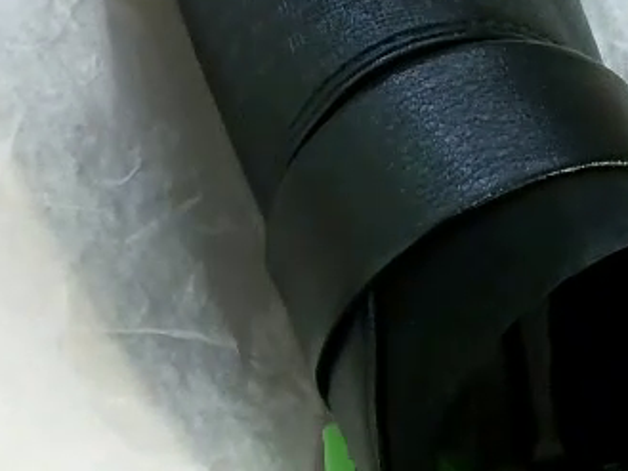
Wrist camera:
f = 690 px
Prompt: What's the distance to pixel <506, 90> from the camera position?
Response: Around 3.8 inches.

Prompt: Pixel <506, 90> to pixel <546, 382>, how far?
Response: Just about 2.6 inches.

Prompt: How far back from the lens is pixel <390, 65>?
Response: It's roughly 4.1 inches from the lens.

